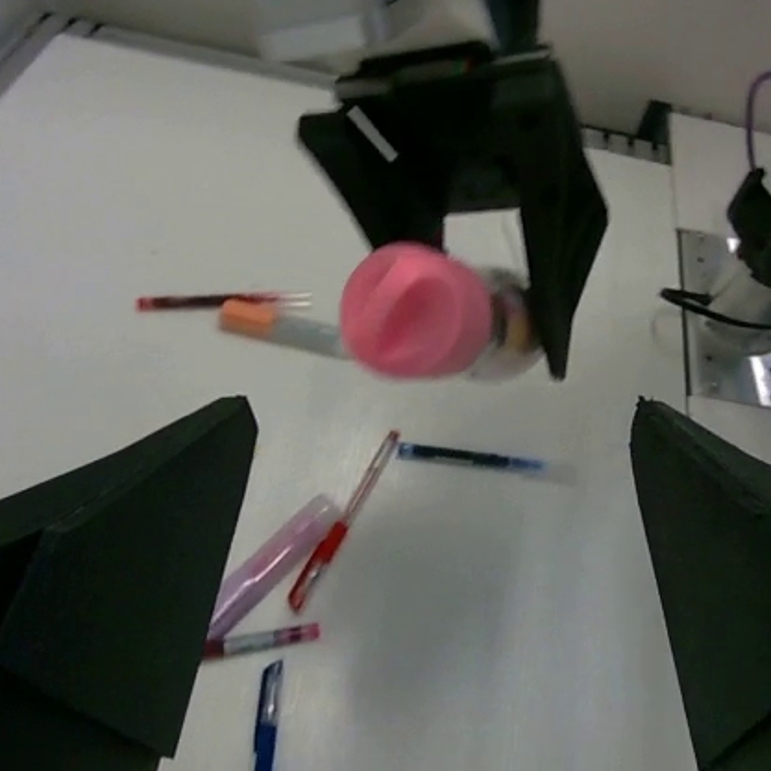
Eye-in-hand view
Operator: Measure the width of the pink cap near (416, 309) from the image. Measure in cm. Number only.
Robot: 4.7
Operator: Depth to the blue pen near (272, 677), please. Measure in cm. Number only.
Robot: 44.8
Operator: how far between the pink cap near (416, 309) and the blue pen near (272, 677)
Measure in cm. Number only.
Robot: 33.7
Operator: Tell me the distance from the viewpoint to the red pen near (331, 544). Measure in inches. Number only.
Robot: 19.7
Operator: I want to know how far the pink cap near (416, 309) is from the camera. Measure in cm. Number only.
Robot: 21.9
